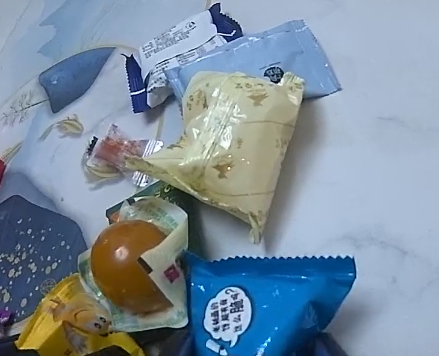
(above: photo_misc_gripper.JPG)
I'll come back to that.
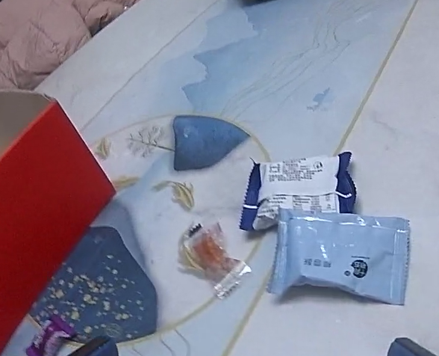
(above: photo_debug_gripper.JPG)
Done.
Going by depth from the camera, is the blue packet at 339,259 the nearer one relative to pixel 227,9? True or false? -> True.
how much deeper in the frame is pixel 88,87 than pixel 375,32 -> 4.2 inches.
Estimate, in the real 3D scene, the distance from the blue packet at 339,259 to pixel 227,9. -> 17.9 inches.
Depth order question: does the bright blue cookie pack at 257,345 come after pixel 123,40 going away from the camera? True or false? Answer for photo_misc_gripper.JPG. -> False.
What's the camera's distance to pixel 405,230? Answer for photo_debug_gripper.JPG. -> 10.8 inches.
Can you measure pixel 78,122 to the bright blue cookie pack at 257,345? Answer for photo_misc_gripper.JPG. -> 9.5 inches.
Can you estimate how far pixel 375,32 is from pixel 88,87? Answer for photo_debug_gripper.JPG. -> 14.3 inches.
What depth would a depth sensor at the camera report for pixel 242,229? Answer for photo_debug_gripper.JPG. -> 12.9 inches.
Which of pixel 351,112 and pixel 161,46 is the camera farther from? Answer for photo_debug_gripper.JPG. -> Pixel 161,46.
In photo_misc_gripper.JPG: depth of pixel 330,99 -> 8.9 inches.
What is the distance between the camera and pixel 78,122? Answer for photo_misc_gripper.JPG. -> 12.5 inches.
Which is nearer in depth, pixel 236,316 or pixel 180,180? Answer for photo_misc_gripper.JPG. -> Pixel 236,316.
